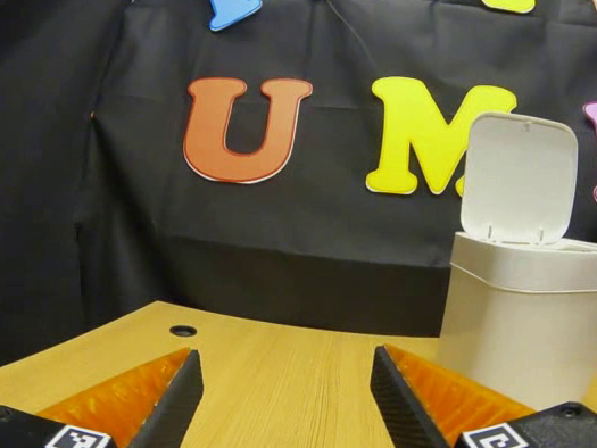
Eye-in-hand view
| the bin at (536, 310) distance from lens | 29 centimetres |
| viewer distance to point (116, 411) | 9 centimetres |
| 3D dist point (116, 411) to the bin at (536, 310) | 35 centimetres |
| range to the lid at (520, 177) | 46 centimetres |
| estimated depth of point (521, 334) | 30 centimetres |
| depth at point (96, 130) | 80 centimetres |
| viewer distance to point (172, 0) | 83 centimetres |
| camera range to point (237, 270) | 81 centimetres |
